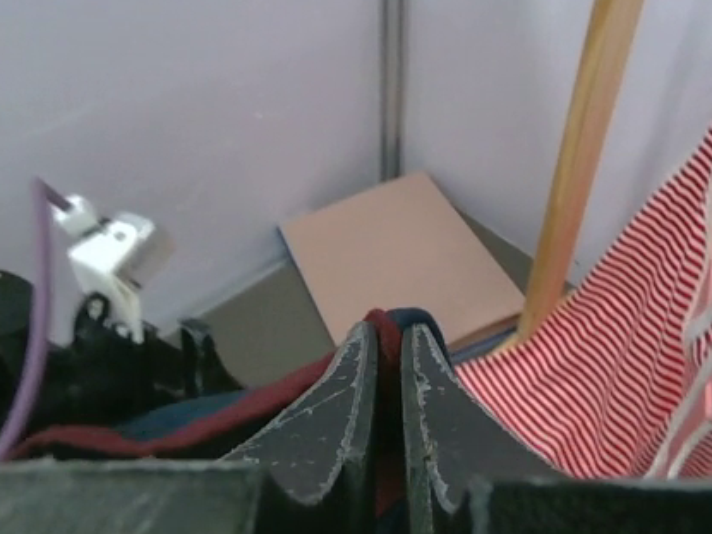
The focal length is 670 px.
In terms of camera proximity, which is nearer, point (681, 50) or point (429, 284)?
point (681, 50)

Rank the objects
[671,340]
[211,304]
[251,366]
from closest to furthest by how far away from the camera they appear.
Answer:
1. [671,340]
2. [251,366]
3. [211,304]

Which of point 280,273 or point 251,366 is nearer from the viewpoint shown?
point 251,366

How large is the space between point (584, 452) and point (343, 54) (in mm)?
577

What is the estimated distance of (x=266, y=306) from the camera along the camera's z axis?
35.24 inches

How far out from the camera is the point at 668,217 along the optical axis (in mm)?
603

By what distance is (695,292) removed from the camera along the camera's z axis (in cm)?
55.3

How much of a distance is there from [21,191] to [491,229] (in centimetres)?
61.0

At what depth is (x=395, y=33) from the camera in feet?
2.98

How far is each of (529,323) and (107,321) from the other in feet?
1.51

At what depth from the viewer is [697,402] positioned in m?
0.39

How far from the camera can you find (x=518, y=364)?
0.73 meters

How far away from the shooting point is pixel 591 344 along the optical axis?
0.68m

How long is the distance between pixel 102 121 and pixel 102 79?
0.05 m

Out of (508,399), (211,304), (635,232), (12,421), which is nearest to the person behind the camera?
(12,421)

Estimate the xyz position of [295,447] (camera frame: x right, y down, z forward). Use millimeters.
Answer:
(-7, 22, 82)

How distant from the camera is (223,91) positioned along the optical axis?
2.631 feet

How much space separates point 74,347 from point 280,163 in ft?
1.82

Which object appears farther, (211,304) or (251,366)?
(211,304)

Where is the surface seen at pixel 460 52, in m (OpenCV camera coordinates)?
(0.137, -0.279, 0.856)

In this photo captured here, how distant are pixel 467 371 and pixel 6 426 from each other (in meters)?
0.49

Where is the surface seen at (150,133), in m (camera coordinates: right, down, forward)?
(-0.230, -0.151, 0.771)

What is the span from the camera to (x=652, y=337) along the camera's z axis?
2.028 ft
